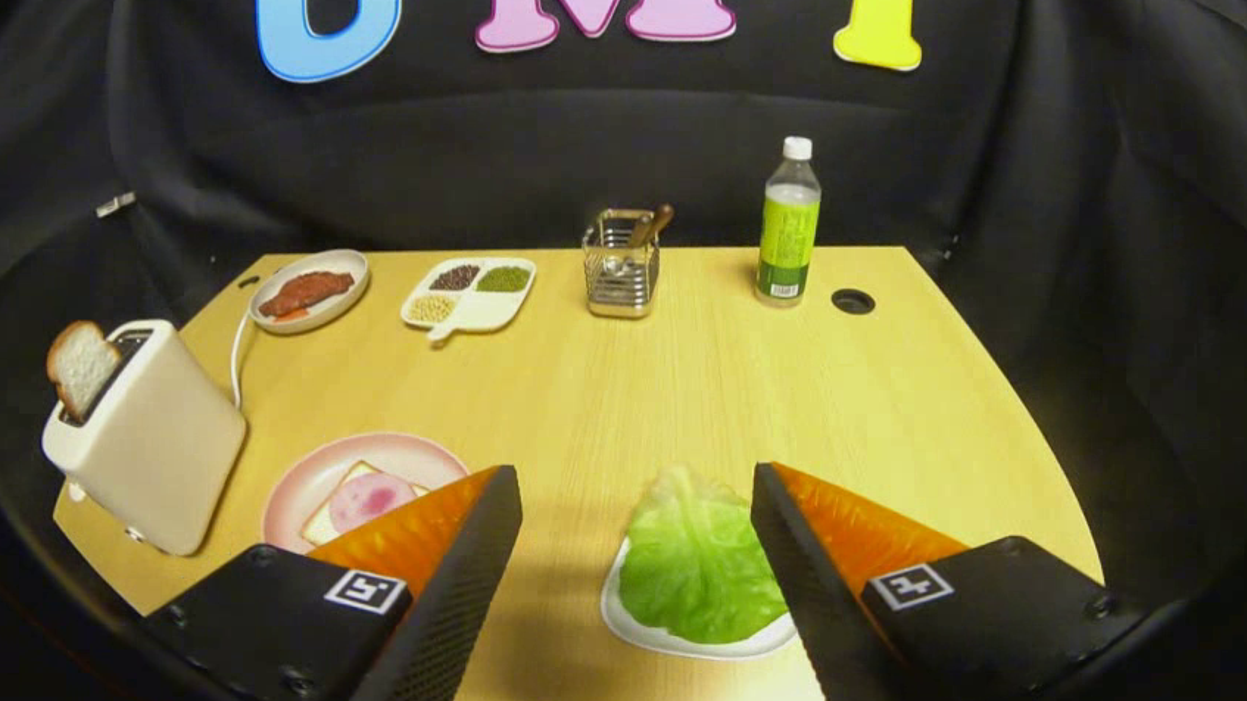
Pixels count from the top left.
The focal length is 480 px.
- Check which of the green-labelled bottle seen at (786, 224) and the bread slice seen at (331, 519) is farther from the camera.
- the green-labelled bottle
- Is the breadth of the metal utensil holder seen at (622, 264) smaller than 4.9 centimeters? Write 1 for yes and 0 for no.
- 0
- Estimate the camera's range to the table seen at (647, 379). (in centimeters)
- 46.0 centimeters
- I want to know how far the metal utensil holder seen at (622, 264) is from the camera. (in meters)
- 0.527 meters
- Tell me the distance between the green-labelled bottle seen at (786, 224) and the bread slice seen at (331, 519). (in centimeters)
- 52.9 centimeters
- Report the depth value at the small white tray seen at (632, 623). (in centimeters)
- 22.0 centimeters
